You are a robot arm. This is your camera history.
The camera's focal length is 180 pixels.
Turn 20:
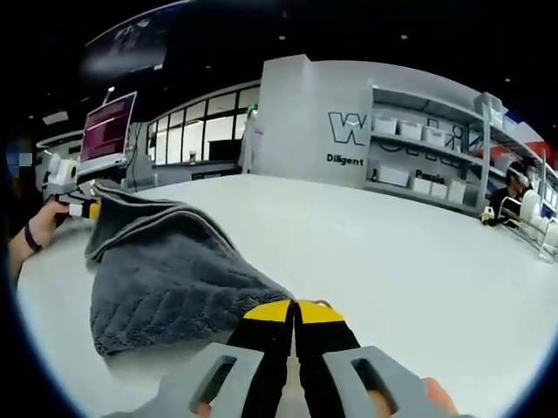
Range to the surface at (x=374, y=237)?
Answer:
About 12.4 inches
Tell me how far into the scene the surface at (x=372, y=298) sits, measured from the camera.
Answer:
About 6.4 inches
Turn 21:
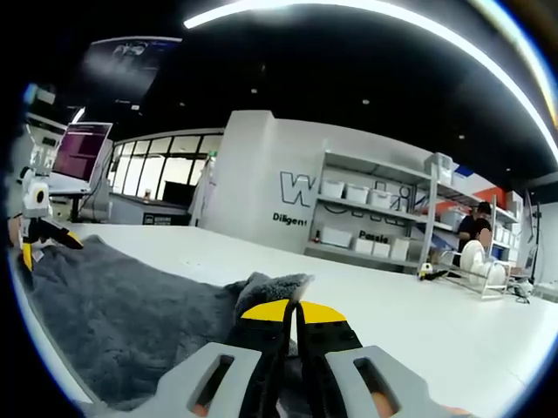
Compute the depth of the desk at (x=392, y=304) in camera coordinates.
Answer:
About 16.6 inches
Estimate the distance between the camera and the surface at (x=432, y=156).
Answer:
About 78.9 inches
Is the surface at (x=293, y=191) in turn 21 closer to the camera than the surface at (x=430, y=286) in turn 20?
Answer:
No
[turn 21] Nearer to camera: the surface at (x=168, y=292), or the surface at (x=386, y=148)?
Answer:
The surface at (x=168, y=292)
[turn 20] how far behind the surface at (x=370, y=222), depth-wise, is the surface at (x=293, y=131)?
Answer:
About 85.0 inches
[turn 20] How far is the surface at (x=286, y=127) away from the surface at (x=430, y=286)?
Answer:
About 110.3 inches
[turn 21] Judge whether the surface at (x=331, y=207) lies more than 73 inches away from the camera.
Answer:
Yes
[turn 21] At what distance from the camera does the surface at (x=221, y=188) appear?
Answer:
About 106.4 inches
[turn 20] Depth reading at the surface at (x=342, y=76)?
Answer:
About 82.0 inches
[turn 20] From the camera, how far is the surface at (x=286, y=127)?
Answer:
About 100.6 inches
